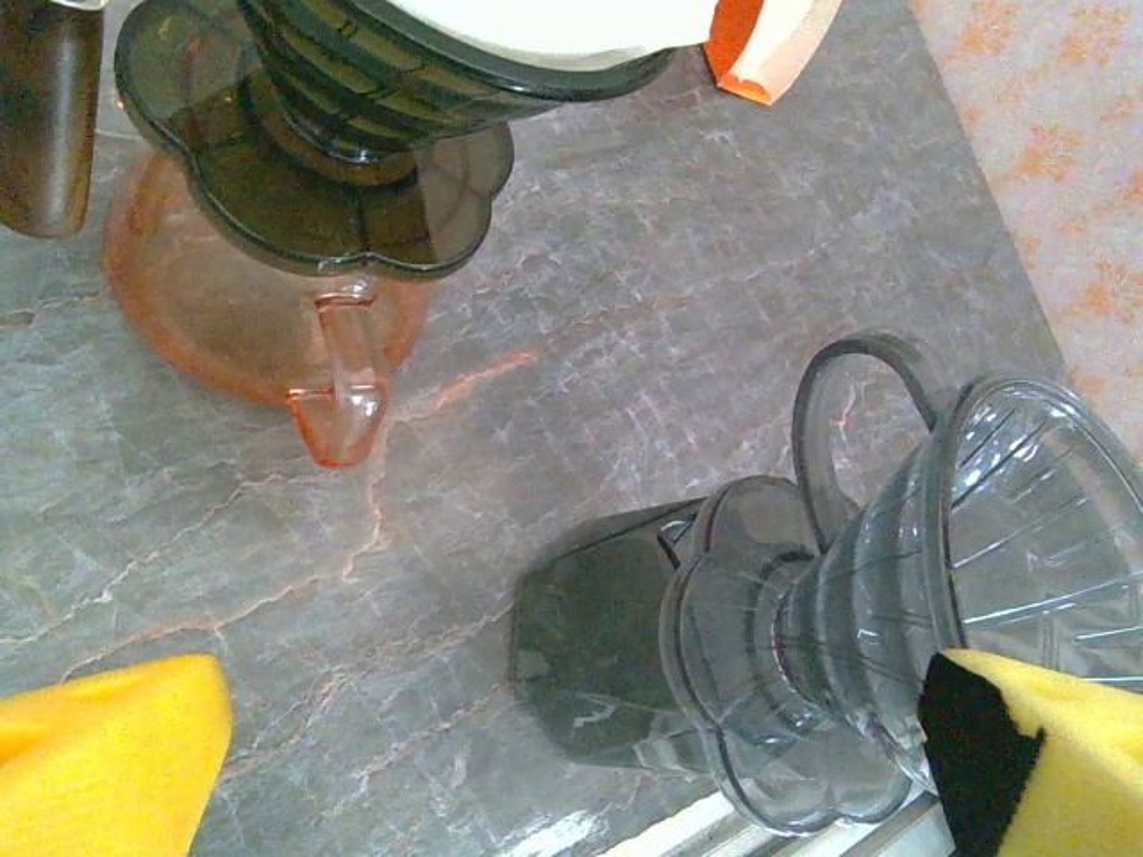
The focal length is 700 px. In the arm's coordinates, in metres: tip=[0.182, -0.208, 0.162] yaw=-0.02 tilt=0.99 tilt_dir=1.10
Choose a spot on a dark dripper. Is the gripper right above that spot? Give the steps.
Dark dripper: pixel (358, 125)
Where the gripper would land: (301, 711)
Gap right in the picture ~ -0.031 m (measured parallel to the ground, though from here the point appears right of the landing spot)
Gap up in the picture ~ 0.113 m
Picture right, in the arm's axes = (cos(yaw), sin(yaw)) = (cos(-0.02), sin(-0.02)) = (1.000, -0.020)
Picture up, in the arm's axes = (-sin(yaw), cos(yaw)) = (0.020, 1.000)
Move = gap right * picture right + gap up * picture up = -0.031 * (1.000, -0.020) + 0.113 * (0.020, 1.000) = (-0.029, 0.114) m
Goal = tip + move = (0.182, -0.208) + (-0.029, 0.114) = (0.153, -0.094) m
Length of the move = sqrt((-0.029)**2 + 0.114**2) = 0.118 m
Lined up (within 0.02 m)? 0.118 >= 0.02, so no
